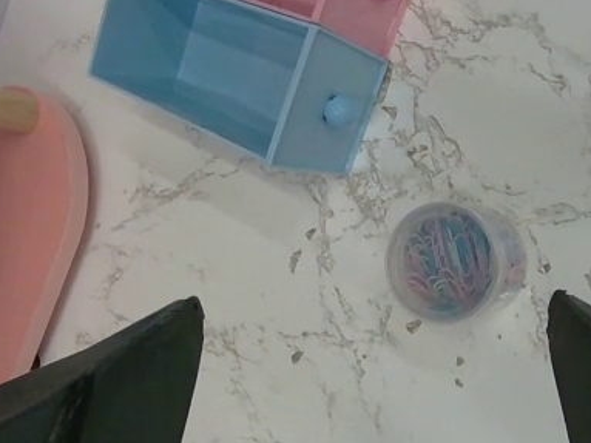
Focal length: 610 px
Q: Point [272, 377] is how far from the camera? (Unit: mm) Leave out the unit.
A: 401
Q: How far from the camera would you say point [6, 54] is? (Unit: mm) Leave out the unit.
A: 593
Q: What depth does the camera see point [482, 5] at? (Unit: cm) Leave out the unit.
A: 33.0
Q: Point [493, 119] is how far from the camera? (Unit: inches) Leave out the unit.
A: 12.7
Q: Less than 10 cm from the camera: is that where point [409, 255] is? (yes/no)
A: no
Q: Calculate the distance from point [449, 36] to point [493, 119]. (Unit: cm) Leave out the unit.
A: 5.7
